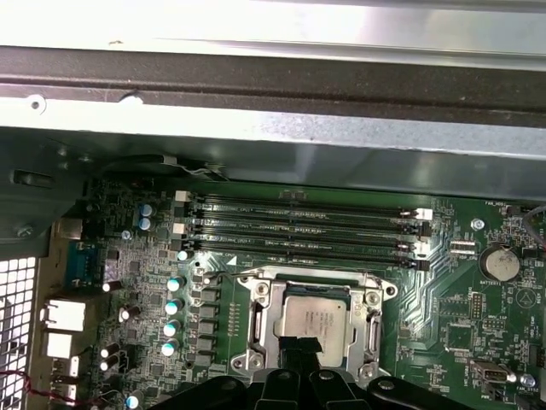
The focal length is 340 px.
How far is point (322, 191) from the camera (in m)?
0.219
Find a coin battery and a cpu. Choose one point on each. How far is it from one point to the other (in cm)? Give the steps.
Coin battery: at (499, 263), depth ≈ 20.6 cm
Cpu: at (314, 316), depth ≈ 20.9 cm
Difference across the image ≈ 11.9 cm
Depth difference = 20.9 − 20.6 = 0.3 cm
Straight-line distance = √(difference across the image² + depth difference²) = √(11.9² + 0.3²) = 11.9 cm
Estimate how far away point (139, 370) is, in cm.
22.3
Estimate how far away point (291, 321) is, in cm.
21.0
